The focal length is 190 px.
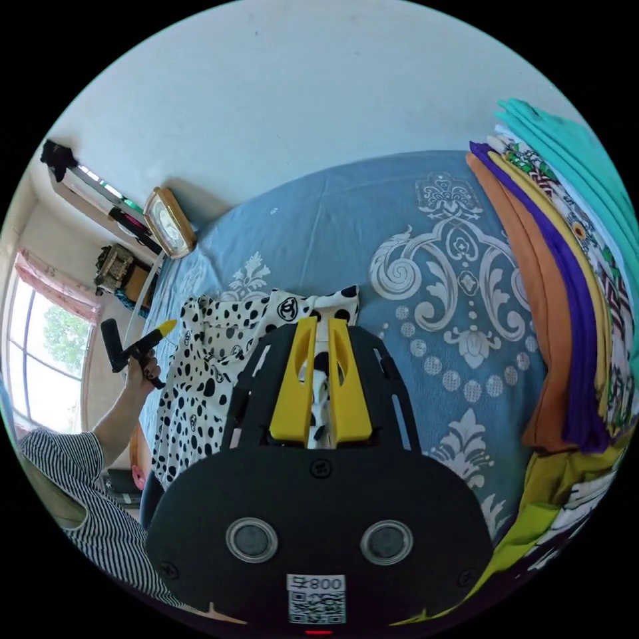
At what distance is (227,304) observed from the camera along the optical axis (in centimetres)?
40.5

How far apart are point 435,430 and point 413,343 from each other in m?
0.103

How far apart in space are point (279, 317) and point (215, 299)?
0.287 meters

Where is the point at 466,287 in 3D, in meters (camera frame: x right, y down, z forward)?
(0.183, -0.047, 0.190)

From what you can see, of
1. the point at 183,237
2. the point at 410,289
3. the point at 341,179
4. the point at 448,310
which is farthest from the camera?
the point at 183,237

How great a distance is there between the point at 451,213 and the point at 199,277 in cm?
75.8

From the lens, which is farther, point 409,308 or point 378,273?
point 378,273

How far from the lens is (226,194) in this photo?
0.615 meters

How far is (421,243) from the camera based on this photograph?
23.7 centimetres

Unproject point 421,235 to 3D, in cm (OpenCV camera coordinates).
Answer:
(15.2, -13.5, 24.0)

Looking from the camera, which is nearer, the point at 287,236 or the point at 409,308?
the point at 409,308

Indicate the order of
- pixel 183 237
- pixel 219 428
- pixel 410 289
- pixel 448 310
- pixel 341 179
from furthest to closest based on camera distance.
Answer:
pixel 183 237 → pixel 341 179 → pixel 219 428 → pixel 410 289 → pixel 448 310

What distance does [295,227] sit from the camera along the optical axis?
0.388 meters

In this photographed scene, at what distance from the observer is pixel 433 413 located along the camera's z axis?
16.7cm

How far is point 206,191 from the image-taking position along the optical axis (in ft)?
1.976

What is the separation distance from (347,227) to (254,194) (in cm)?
52.9

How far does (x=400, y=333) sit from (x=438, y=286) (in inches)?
3.18

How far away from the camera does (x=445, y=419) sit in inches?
6.20

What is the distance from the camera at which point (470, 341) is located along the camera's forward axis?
171 millimetres

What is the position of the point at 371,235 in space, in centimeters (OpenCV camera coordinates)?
(8.3, -14.9, 28.3)

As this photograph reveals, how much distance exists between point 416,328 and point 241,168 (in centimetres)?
73.2

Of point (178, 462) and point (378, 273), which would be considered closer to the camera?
point (378, 273)

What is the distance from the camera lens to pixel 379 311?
23.8cm
